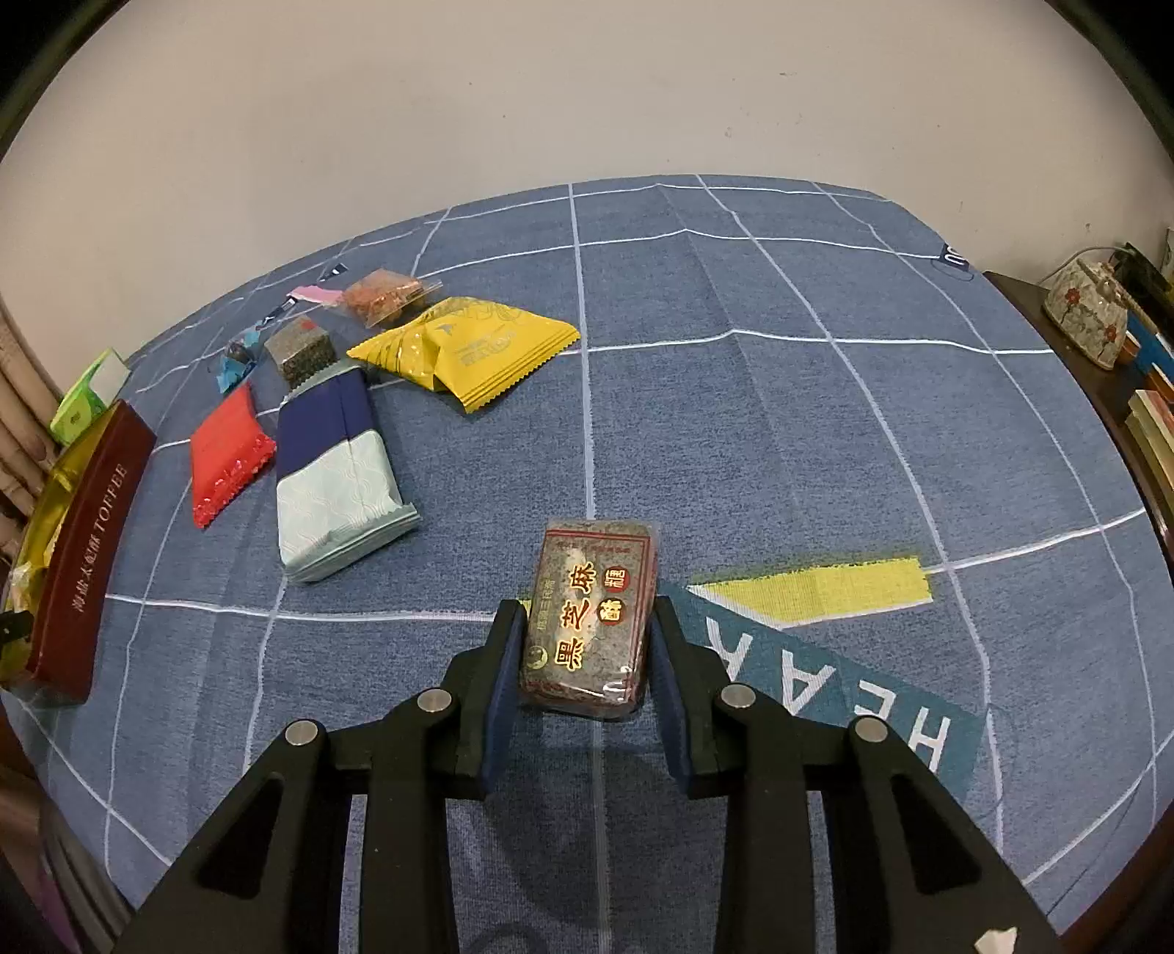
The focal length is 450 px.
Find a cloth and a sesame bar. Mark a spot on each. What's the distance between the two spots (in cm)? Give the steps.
Cloth: pixel (734, 410), depth ~ 16.9 cm
Sesame bar: pixel (591, 609), depth ~ 11.0 cm
Difference across the image ~ 8.5 cm
Depth difference = 16.9 - 11.0 = 5.9 cm
Distance = sqrt(difference across the image**2 + depth difference**2) = sqrt(8.5**2 + 5.9**2) = 10.3 cm
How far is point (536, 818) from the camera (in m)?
0.10
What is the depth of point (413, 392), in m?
0.20
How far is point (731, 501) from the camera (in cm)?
14.6
